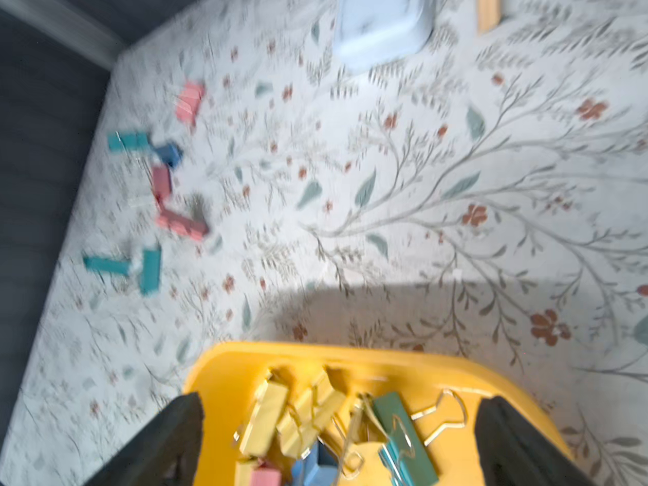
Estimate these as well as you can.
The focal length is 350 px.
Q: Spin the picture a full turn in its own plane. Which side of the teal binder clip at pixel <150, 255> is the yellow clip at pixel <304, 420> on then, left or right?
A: right
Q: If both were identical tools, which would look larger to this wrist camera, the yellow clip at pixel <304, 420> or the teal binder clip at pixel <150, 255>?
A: the yellow clip
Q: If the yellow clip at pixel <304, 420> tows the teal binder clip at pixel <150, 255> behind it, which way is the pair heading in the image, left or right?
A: right
